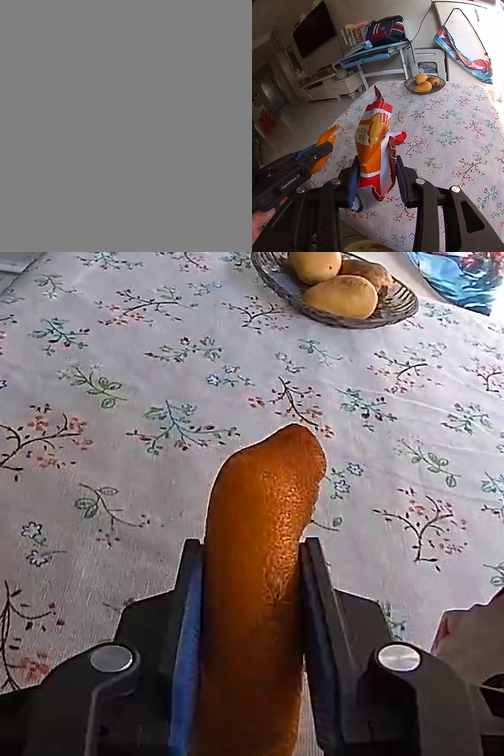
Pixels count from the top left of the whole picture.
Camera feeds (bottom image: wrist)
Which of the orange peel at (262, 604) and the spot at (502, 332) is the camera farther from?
the spot at (502, 332)
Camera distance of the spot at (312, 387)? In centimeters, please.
approx. 33.2 centimeters
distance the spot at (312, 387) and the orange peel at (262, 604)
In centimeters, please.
approx. 24.7 centimeters
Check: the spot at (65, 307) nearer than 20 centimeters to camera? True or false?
false
